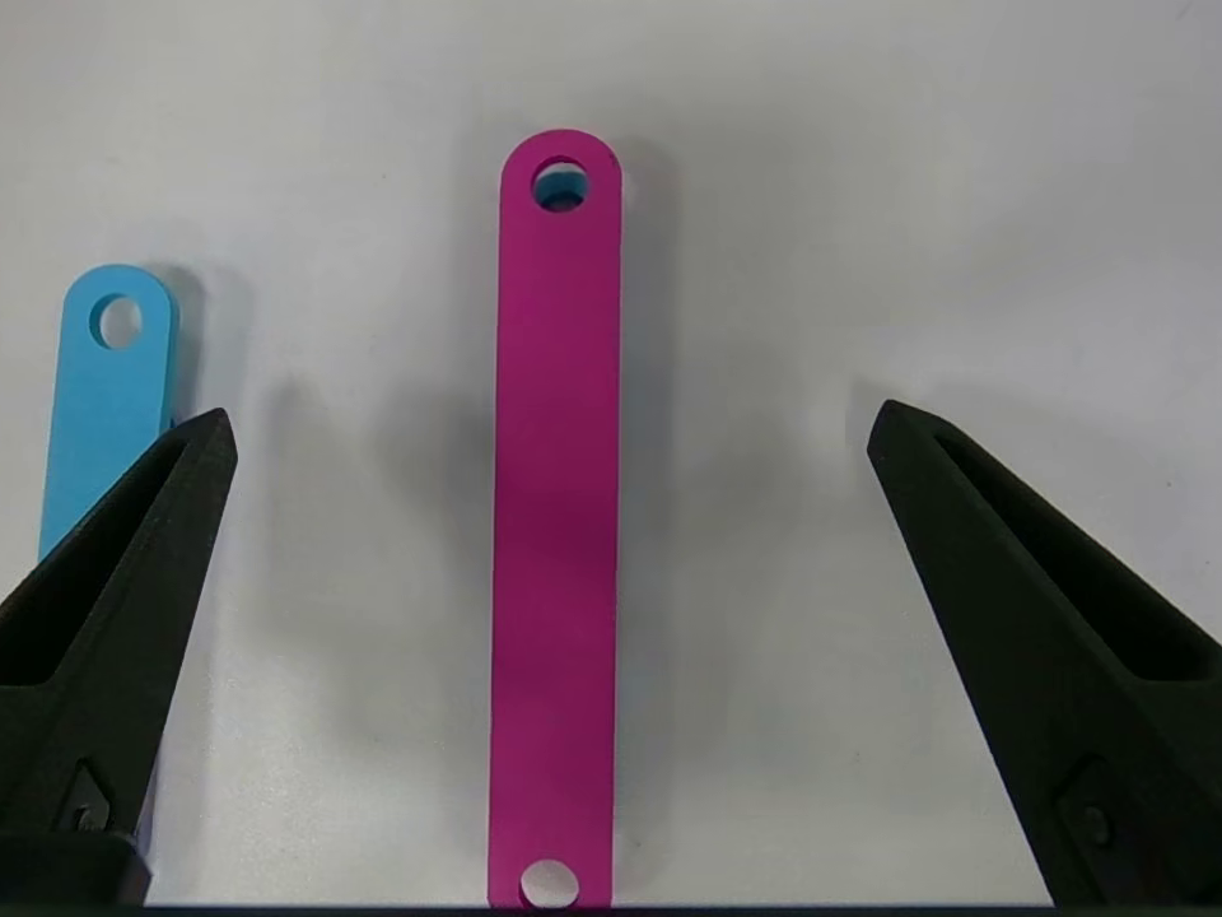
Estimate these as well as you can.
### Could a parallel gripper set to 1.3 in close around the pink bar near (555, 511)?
Yep

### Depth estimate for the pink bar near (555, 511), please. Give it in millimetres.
Roughly 132 mm from the viewpoint.

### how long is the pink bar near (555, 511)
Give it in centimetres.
I'd say 11.7 cm.

